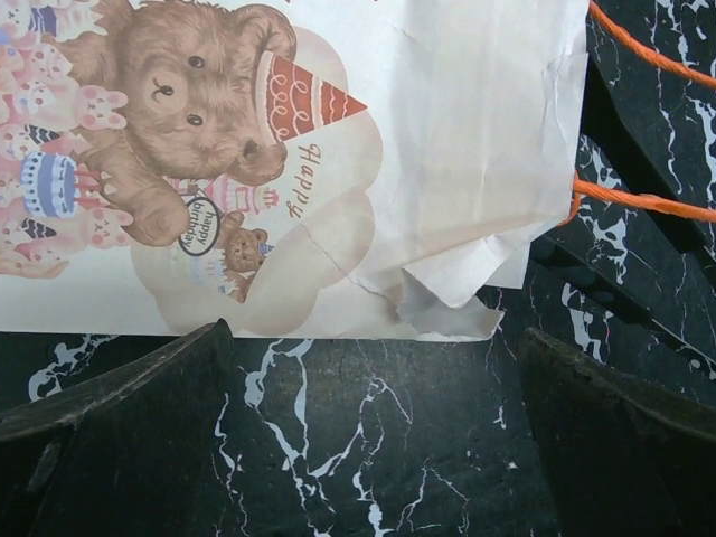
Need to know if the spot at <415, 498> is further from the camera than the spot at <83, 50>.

yes

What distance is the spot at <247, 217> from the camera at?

16.5 cm

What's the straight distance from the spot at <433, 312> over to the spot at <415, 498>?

18.7 cm

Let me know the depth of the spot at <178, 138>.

15.6 cm

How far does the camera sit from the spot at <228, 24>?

15.4 cm

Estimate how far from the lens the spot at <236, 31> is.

15.5 cm

